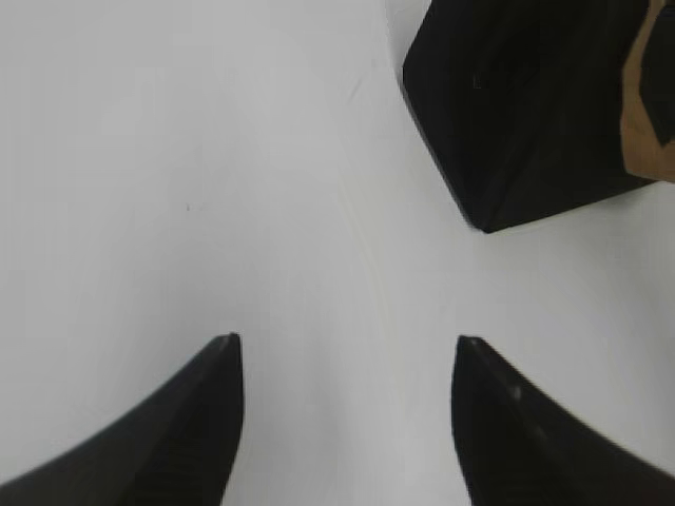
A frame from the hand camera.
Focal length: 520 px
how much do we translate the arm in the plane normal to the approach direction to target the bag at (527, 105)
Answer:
right 4.0 inches, up 1.4 inches
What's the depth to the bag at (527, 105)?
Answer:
11.5 inches
